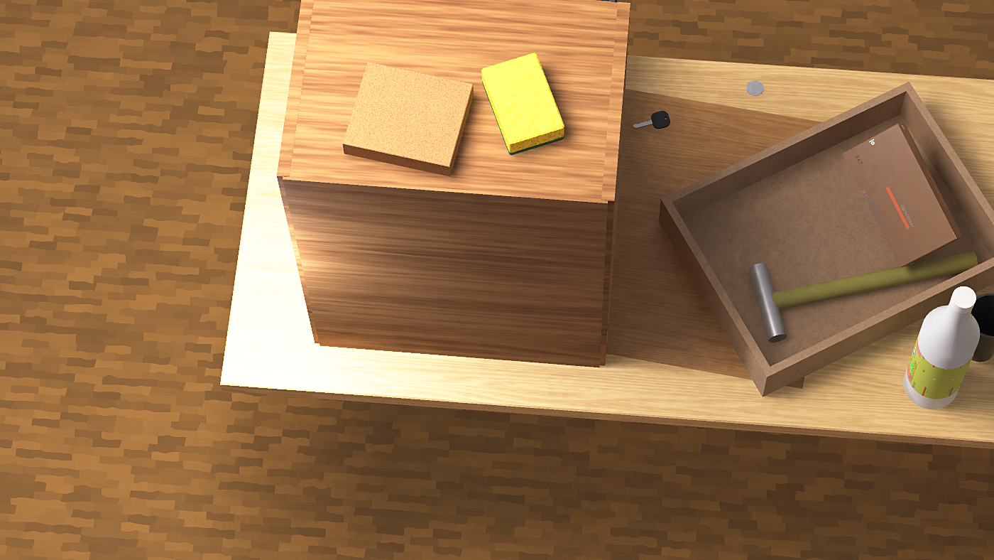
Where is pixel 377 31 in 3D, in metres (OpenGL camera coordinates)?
(-0.147, 0.305, -3.066)

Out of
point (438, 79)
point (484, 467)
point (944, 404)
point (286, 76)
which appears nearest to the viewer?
point (438, 79)

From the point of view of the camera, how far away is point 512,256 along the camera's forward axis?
3131 millimetres

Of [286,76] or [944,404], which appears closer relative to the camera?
[944,404]

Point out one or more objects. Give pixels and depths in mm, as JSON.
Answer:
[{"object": "box", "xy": [408, 119], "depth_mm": 2984}, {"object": "coin", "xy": [755, 88], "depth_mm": 3618}]

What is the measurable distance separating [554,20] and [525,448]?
3.784 ft

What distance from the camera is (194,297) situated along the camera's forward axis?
164.37 inches

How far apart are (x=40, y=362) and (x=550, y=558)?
2.985ft

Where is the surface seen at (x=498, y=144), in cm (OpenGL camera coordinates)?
(0.1, 16.3, -300.0)

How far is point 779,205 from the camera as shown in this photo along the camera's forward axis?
11.615ft

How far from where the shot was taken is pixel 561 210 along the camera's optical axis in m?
2.994

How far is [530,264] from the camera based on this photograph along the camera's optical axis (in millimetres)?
3148

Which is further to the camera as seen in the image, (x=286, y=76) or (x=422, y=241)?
(x=286, y=76)

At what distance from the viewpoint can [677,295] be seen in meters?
3.491

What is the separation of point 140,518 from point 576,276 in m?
1.152

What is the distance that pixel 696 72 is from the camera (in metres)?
3.632

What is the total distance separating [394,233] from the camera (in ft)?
10.174

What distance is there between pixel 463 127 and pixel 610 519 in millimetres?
1175
